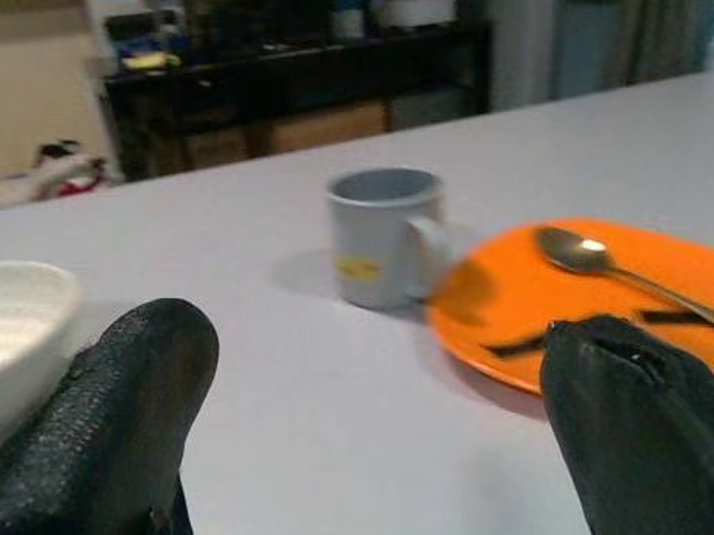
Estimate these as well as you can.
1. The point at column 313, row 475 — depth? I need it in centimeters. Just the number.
28.9
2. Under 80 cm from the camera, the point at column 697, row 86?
no
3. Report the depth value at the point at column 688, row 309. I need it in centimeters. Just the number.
38.4
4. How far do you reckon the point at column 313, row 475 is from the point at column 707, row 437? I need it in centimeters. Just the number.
24.4
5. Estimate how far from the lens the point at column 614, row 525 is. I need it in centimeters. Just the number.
7.9
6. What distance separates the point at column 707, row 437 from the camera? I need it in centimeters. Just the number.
6.6
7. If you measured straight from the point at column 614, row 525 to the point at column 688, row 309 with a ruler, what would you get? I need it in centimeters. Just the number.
34.7
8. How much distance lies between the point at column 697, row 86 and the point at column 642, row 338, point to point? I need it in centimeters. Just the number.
106.6
